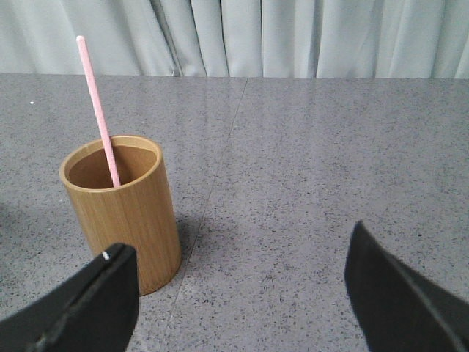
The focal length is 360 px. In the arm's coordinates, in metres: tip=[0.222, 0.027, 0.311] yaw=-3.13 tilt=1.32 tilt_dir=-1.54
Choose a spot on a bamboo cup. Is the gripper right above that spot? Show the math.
Bamboo cup: at (133, 214)
Going straight down, the gripper lands: below the image
Gap right in the image ≈ -0.090 m
Gap up in the image ≈ 0.137 m
Image right, in the arm's axes = (cos(yaw), sin(yaw)) = (cos(-3.13), sin(-3.13)) = (-1.000, -0.012)
Image up, in the arm's axes = (-sin(yaw), cos(yaw)) = (0.012, -1.000)
Move = gap right · image right + gap up · image up = -0.090 · (-1.000, -0.012) + 0.137 · (0.012, -1.000) = (0.092, -0.136) m
New position = tip + move = (0.222, 0.027) + (0.092, -0.136) = (0.314, -0.109) m
Distance to move = √(0.092² + (-0.136)²) = 0.164 m
Lined up (within 0.02 m)? 0.164 ≥ 0.02, so no
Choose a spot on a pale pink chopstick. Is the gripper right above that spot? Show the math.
Pale pink chopstick: at (80, 39)
Going straight down, the gripper lands: below the image
Gap right in the image ≈ -0.128 m
Gap up in the image ≈ 0.235 m
Image right, in the arm's axes = (cos(yaw), sin(yaw)) = (cos(-3.13), sin(-3.13)) = (-1.000, -0.012)
Image up, in the arm's axes = (-sin(yaw), cos(yaw)) = (0.012, -1.000)
Move = gap right · image right + gap up · image up = -0.128 · (-1.000, -0.012) + 0.235 · (0.012, -1.000) = (0.131, -0.233) m
New position = tip + move = (0.222, 0.027) + (0.131, -0.233) = (0.353, -0.206) m
Distance to move = √(0.131² + (-0.233)²) = 0.267 m
Lined up (within 0.02 m)? 0.267 ≥ 0.02, so no
